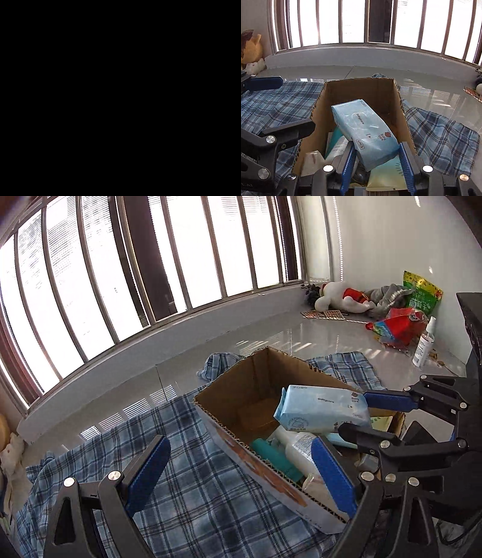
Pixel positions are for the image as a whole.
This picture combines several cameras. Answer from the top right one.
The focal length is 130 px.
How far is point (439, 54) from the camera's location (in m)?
0.468

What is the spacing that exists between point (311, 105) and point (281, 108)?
0.106m

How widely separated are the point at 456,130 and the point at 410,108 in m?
0.133

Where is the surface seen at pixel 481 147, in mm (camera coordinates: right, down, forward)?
(289, 113, 186)

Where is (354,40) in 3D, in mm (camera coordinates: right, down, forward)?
(-38, -268, 555)

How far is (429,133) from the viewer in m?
0.239

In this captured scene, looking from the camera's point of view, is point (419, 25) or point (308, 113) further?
point (419, 25)

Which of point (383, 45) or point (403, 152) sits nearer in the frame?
point (403, 152)

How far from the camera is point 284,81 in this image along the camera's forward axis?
1.497ft

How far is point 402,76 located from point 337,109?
1.273ft

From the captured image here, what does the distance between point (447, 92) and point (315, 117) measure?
430 millimetres

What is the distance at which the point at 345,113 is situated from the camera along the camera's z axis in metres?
0.134

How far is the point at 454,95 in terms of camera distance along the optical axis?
36.6cm

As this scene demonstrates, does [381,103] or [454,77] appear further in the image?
[454,77]

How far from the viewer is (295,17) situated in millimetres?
522

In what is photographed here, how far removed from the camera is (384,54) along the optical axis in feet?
1.651

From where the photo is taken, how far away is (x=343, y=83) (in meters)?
0.251
